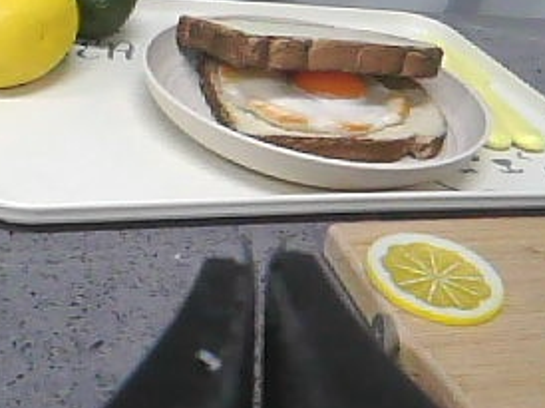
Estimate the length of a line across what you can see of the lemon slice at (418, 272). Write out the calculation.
True size ≈ 5.8 cm
Edges: (366, 255), (502, 300)
Size in the image = sqrt((502 - 366)^2 + (300 - 255)^2) = 143 px
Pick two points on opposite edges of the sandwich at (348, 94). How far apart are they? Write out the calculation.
True size ≈ 13.9 cm
Edges: (198, 73), (436, 107)
Size in the image = sqrt((436 - 198)^2 + (107 - 73)^2) = 240 px
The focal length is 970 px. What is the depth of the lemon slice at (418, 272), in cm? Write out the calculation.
Distance from the camera = focal length * true size / size in the image = 970 * 5.8 / 143 = 39.3 cm
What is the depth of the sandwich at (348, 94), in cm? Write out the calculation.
Distance from the camera = focal length * true size / size in the image = 970 * 13.9 / 240 = 56.2 cm
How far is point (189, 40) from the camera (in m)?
0.56
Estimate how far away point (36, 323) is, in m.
0.36
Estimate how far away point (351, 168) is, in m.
0.46
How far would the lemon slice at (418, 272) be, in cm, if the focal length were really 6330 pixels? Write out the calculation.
Distance from the camera = focal length * true size / size in the image = 6330 * 5.8 / 143 = 256.7 cm
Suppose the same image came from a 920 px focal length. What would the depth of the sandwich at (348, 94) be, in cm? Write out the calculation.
Distance from the camera = focal length * true size / size in the image = 920 * 13.9 / 240 = 53.3 cm
